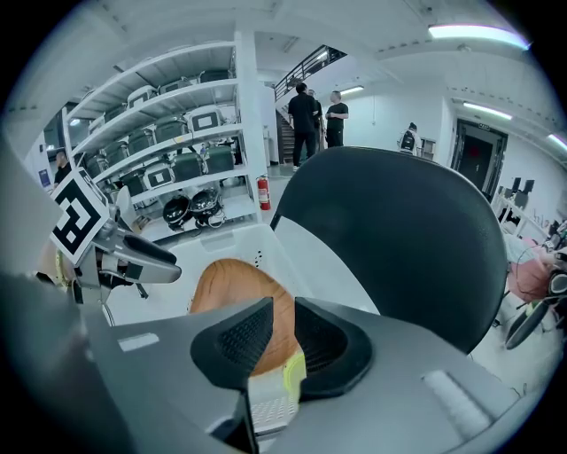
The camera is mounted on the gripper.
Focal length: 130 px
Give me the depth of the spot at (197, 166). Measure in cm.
108.4 cm

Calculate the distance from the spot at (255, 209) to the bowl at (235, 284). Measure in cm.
126.5 cm

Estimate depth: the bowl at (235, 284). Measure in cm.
28.0 cm

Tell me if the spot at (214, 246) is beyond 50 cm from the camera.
No

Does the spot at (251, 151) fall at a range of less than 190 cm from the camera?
Yes

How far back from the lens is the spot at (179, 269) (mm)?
158 mm

